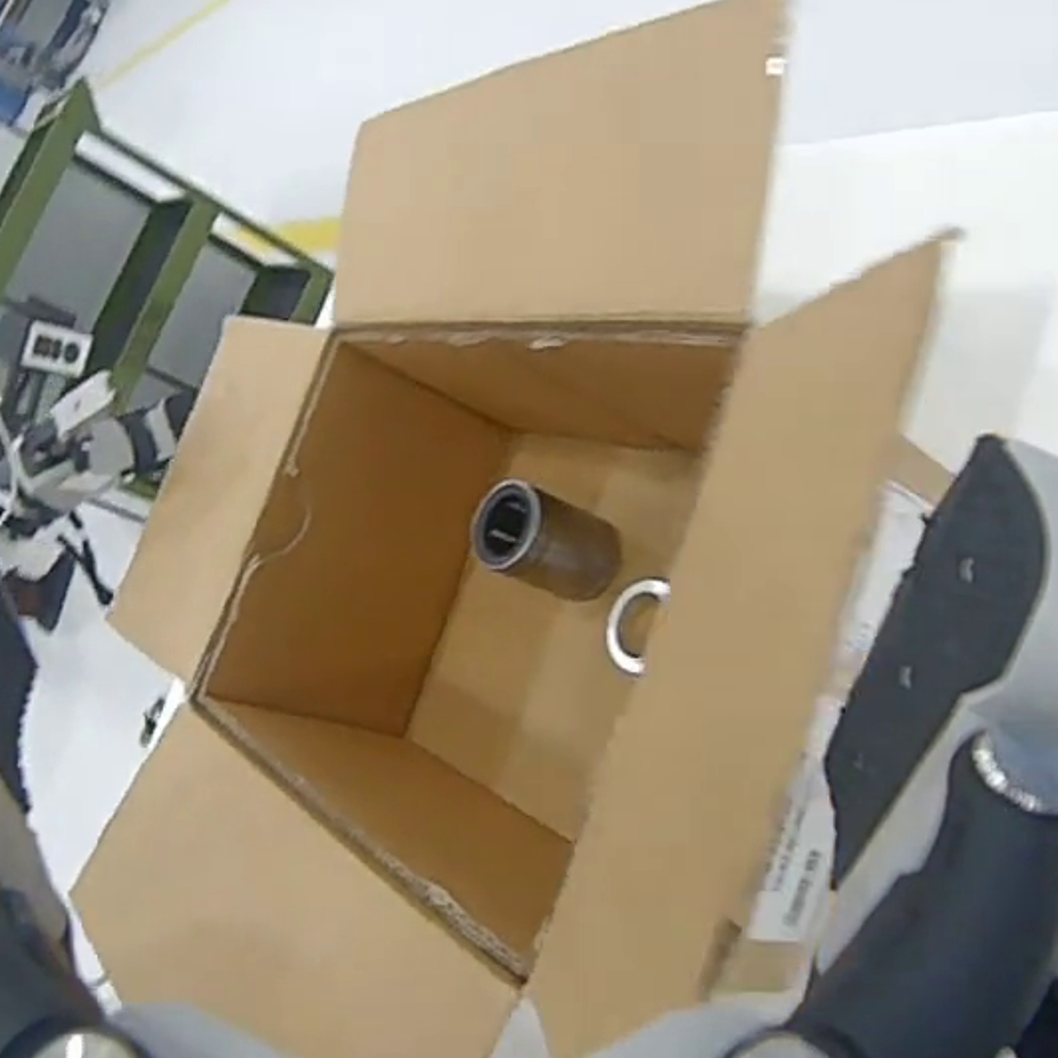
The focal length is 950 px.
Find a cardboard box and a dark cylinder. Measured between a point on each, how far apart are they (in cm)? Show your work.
Cardboard box: at (524, 241), depth ≈ 41.9 cm
Dark cylinder: at (524, 533), depth ≈ 50.2 cm
Difference across the image ≈ 13.6 cm
Depth difference = 50.2 − 41.9 = 8.3 cm
Distance = √(difference across the image² + depth difference²) = √(13.6² + 8.3²) = 15.9 cm
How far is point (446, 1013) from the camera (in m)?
0.315
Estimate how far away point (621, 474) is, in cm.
56.7
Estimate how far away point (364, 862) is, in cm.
37.9
